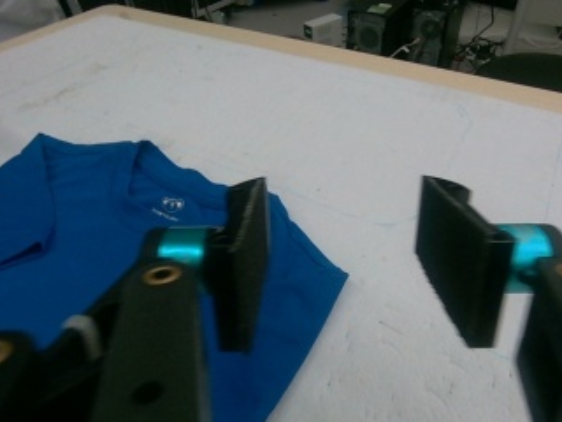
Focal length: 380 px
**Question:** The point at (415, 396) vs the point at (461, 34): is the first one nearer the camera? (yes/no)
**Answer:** yes

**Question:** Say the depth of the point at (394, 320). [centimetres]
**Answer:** 20.3

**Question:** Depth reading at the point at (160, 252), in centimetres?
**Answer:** 8.5

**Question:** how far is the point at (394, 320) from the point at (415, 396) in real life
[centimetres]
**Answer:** 3.9

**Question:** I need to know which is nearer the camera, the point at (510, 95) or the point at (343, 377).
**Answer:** point at (343, 377)

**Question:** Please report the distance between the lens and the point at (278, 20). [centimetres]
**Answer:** 237.0

